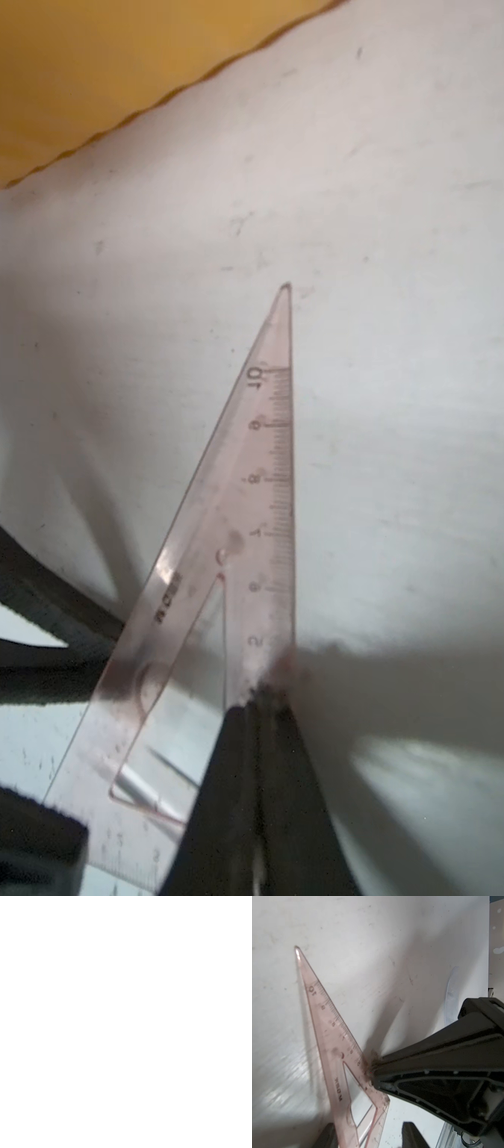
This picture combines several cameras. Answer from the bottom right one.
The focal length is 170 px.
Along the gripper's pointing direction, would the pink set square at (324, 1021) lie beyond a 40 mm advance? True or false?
False.

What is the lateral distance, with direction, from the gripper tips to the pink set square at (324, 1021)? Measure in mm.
24 mm to the left, more or less.

